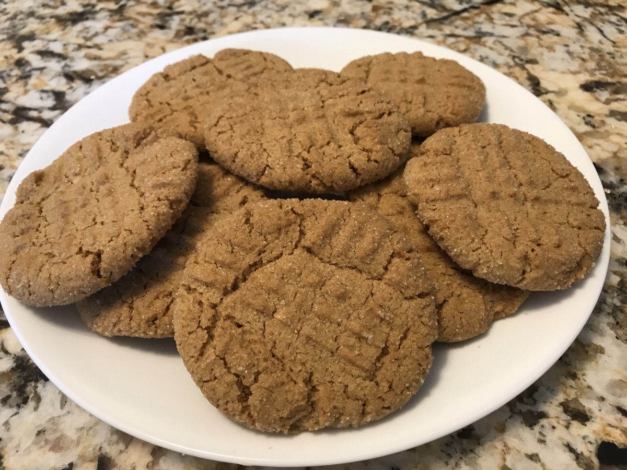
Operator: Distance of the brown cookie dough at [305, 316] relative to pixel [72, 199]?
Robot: 3.7 inches.
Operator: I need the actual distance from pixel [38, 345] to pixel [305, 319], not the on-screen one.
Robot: 3.4 inches.
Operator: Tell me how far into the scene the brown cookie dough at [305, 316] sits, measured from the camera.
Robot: 8.2 inches.
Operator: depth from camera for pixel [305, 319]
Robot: 8.2 inches.
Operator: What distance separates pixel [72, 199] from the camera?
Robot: 9.2 inches.
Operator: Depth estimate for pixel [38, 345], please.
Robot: 8.5 inches.
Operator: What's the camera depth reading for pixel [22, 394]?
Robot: 9.3 inches.
